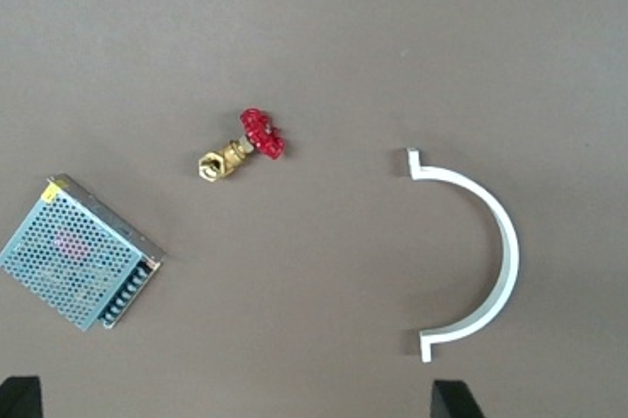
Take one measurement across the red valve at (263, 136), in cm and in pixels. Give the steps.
Real size: about 5.0 cm
Opposite edges: (247, 109), (276, 157)
Apparent size = sqrt((276 - 247)^2 + (157 - 109)^2) = 56 px
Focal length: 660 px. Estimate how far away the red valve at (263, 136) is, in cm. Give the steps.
Depth = focal length * real size / apparent size = 660 * 5.0 / 56 = 58.9 cm
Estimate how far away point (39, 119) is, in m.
0.641
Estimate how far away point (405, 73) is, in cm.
60.4
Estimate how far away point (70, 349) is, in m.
0.667
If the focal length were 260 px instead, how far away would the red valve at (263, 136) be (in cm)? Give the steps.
Depth = focal length * real size / apparent size = 260 * 5.0 / 56 = 23.2 cm
